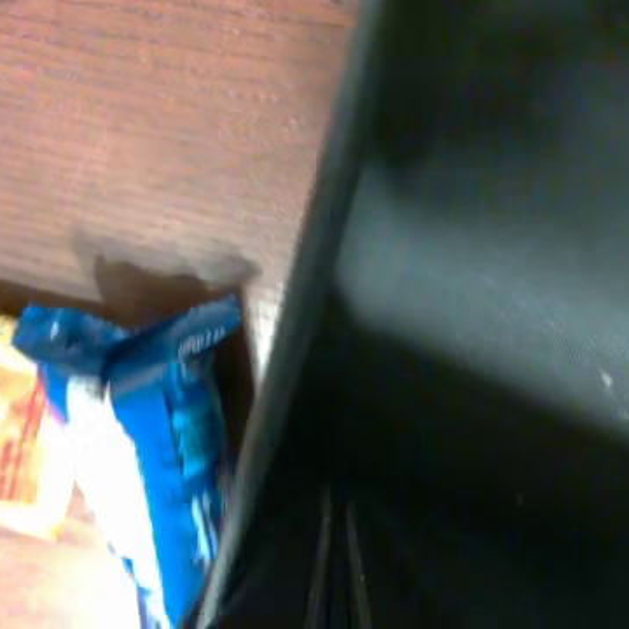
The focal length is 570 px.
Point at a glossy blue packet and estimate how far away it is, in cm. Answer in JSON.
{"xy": [126, 378], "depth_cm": 14.0}
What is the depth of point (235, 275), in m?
0.167
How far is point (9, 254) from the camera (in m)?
0.174
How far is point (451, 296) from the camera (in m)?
0.155
